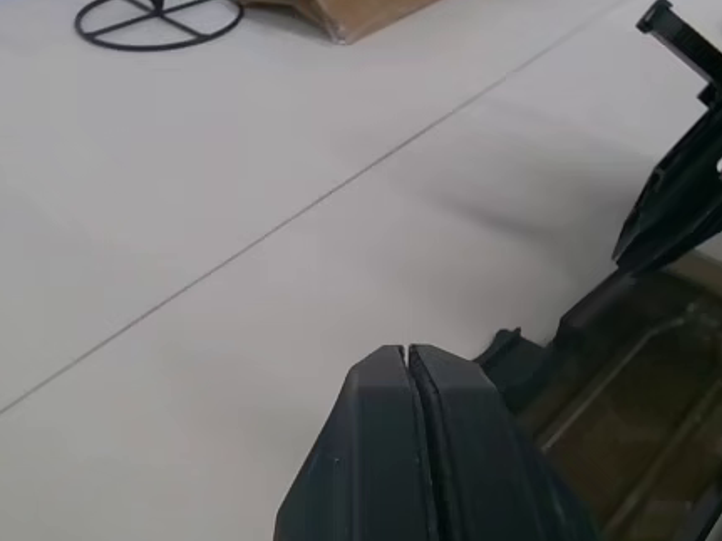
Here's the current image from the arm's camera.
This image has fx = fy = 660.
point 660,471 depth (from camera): 8 in
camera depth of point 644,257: 11 in
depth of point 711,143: 10 in
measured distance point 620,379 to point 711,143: 4 in
